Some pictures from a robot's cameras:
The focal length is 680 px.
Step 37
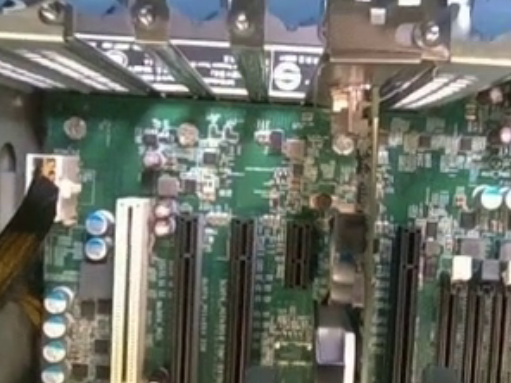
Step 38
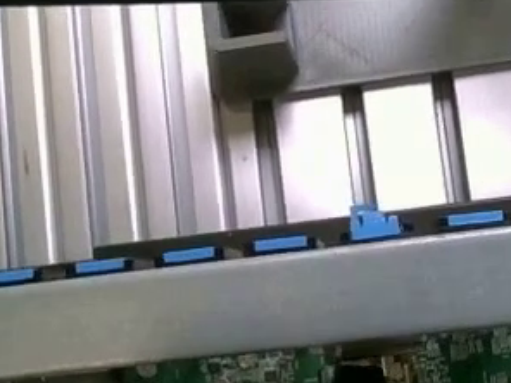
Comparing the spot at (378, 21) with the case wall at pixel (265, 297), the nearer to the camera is the case wall at pixel (265, 297).
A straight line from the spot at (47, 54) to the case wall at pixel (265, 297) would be 23.7 cm long.
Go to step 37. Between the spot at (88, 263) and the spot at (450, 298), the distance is 13.6 cm.
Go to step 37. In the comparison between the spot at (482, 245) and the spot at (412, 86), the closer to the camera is the spot at (412, 86).
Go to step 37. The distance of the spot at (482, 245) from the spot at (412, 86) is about 9.4 cm.
